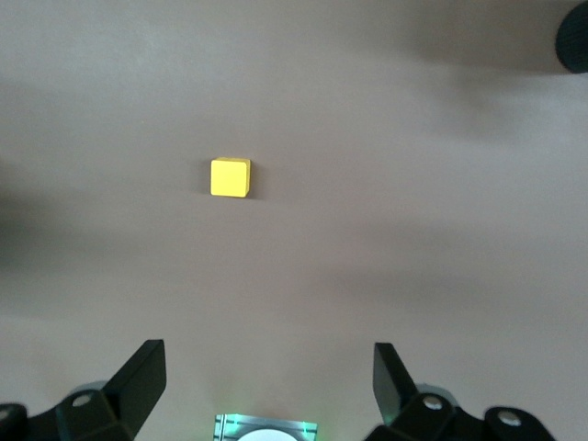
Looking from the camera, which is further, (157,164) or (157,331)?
(157,331)

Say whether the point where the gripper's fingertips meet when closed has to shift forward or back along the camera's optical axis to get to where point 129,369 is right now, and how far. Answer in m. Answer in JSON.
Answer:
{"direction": "back", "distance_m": 0.039}

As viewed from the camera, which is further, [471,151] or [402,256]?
[402,256]

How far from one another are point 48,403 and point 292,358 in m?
0.46

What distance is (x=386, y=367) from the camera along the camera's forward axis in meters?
0.13

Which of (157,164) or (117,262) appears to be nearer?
(157,164)

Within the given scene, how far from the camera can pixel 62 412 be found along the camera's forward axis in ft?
0.33

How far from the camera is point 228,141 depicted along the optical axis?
53.3 centimetres

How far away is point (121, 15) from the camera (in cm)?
48.5

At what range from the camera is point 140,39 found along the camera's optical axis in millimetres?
493

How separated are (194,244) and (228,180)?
0.14 m

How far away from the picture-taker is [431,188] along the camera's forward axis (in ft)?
1.82

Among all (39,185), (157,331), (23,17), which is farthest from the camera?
(157,331)

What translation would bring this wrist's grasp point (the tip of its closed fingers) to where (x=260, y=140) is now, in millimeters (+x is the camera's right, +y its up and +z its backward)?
(-43, 182, -369)

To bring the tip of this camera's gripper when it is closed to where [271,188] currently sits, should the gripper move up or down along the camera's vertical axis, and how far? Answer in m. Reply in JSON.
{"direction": "up", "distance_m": 0.111}

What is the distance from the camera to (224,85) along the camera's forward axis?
0.51 m

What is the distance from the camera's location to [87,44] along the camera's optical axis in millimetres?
494

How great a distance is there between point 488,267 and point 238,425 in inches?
21.23

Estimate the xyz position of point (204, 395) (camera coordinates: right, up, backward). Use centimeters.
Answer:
(-17.0, -32.1, -65.4)

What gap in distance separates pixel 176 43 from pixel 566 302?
0.76 metres

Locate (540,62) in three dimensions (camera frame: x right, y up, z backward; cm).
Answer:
(35.1, 23.0, -50.7)

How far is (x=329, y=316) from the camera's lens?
61.3 cm

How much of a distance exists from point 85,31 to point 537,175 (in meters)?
0.70

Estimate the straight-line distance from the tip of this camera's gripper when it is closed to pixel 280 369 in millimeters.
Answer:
521

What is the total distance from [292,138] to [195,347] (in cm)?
40.0

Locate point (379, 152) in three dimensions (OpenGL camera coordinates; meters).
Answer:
(0.127, 0.105, -0.540)

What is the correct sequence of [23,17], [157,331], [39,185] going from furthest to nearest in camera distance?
[157,331] → [39,185] → [23,17]
